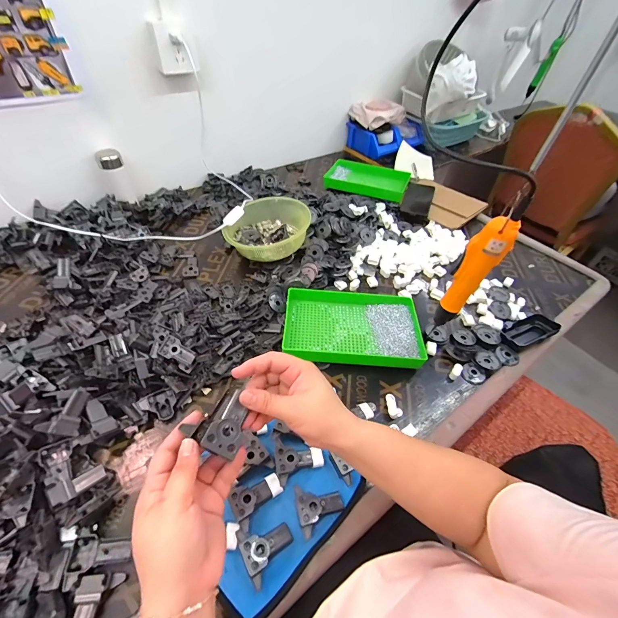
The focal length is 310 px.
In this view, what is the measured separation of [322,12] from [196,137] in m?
0.75

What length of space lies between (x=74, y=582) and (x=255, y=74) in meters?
1.73

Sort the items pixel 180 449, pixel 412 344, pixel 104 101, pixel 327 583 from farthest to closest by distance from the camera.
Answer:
pixel 104 101 > pixel 412 344 > pixel 327 583 > pixel 180 449

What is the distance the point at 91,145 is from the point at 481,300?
3.102ft

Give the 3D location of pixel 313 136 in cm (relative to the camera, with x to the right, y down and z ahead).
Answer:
(2.1, -78.8, 142.8)

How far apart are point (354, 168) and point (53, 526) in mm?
1064

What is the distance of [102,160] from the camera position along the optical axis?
2.397ft

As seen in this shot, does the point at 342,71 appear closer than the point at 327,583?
No

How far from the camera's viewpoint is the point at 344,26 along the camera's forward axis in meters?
1.09

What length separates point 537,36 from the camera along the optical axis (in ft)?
4.12

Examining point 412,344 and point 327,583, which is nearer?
point 327,583

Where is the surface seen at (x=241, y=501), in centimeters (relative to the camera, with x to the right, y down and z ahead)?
(-8.2, 23.5, 38.1)

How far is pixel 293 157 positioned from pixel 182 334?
1.31m

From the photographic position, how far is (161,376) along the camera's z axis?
48.6 centimetres

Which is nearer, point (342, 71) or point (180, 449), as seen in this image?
point (180, 449)

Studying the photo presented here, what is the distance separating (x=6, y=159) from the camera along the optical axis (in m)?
0.65

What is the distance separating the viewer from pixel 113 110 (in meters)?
0.71

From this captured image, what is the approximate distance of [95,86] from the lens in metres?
0.67

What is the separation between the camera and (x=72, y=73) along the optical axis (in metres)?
0.64

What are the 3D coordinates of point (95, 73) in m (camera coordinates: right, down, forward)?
(-0.447, -0.494, 0.657)

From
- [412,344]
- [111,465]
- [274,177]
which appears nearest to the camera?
[111,465]

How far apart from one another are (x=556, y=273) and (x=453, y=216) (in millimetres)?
281

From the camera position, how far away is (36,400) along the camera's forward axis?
0.42 meters
